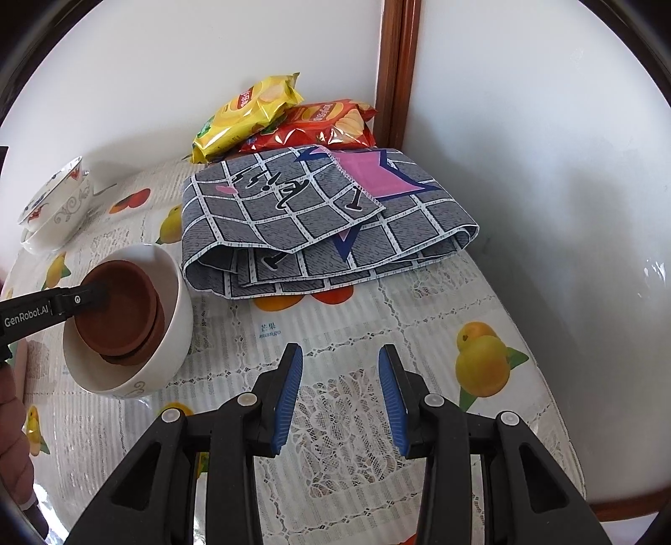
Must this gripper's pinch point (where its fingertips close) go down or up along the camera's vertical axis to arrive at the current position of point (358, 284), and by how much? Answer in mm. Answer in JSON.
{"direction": "up", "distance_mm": 37}

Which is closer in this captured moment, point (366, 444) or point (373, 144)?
point (366, 444)

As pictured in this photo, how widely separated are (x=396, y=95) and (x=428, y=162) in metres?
0.162

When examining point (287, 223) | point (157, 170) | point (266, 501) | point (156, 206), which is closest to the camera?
point (266, 501)

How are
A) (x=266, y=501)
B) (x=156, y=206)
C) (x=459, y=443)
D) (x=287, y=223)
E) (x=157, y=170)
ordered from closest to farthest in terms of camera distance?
(x=459, y=443) → (x=266, y=501) → (x=287, y=223) → (x=156, y=206) → (x=157, y=170)

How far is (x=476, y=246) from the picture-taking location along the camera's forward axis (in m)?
0.391

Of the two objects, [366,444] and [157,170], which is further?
[157,170]

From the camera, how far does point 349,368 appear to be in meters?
0.177

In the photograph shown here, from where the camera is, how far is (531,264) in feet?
0.956

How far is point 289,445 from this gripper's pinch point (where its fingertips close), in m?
0.077

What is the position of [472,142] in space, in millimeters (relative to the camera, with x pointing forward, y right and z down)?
(321, 205, -225)

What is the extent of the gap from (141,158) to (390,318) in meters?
0.535

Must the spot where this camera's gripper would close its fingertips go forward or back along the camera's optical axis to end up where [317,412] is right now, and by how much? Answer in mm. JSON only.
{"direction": "forward", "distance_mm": 28}

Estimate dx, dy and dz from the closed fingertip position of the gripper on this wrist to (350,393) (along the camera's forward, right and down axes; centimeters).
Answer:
(3.8, 0.6, 3.7)

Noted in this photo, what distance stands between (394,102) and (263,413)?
0.565 meters

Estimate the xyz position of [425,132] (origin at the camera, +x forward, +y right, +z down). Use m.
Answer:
(0.414, 0.162, -0.294)

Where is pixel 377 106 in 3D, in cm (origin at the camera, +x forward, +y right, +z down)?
(45.4, 7.9, -38.6)

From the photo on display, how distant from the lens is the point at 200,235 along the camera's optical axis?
0.526 ft

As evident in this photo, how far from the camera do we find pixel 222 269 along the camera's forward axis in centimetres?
19.0

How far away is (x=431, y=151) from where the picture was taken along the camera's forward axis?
0.420m

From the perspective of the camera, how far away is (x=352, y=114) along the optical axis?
29.1cm

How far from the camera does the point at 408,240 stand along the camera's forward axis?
208 mm

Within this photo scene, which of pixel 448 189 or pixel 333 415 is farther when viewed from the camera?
pixel 448 189

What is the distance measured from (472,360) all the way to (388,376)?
0.124 metres

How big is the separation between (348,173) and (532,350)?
1.193 ft

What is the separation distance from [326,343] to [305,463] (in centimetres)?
8.9

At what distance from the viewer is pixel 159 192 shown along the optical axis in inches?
12.09
